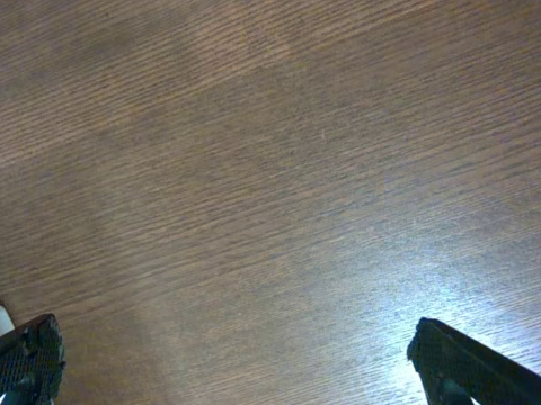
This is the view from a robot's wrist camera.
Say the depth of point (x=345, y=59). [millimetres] Roughly 201 millimetres from the viewpoint.
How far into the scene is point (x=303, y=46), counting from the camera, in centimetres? Estimated at 19.8 centimetres.
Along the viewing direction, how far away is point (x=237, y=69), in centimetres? The depth is 19.7 centimetres.
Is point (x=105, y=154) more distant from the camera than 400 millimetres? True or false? false
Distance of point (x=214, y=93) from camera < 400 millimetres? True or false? true
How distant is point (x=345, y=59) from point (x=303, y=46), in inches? 0.9 inches or so.
